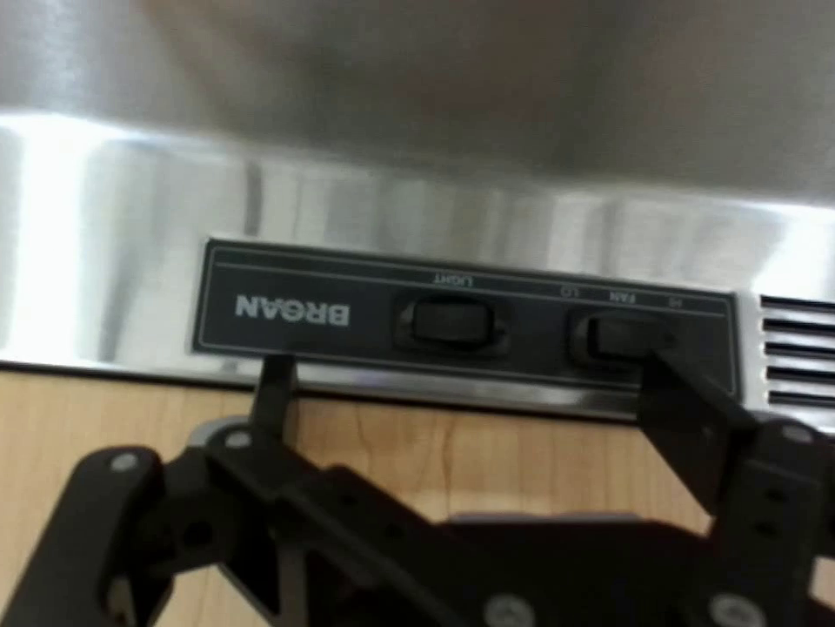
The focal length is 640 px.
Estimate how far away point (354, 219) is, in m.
0.172
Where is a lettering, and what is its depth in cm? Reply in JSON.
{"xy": [291, 310], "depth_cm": 16.5}
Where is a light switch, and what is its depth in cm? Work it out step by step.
Position in the image: (454, 324)
Opposite edges: (411, 324), (493, 324)
Apparent span = 493 - 411 = 82 px
Real span ≈ 2.1 cm
Depth = focal length * real span / apparent span = 640 * 2.1 / 82 = 16.4 cm
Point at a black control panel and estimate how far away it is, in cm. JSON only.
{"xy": [535, 313], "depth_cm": 17.0}
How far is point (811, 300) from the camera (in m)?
0.178
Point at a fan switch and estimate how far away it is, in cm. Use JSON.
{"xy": [617, 334], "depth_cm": 16.7}
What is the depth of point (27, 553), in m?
0.150
